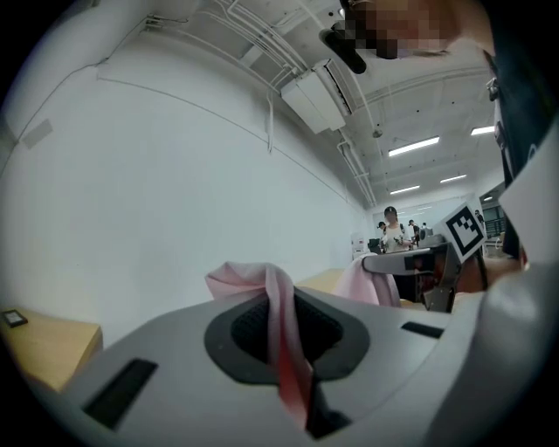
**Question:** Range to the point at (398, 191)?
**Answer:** ~342.1 centimeters

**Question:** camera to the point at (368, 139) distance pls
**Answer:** ~242.8 centimeters

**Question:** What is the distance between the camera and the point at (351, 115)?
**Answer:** ~193.5 centimeters

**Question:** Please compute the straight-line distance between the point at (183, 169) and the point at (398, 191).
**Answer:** ~532.2 centimeters

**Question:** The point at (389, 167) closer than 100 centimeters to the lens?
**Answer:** no

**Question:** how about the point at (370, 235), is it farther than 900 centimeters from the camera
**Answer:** no

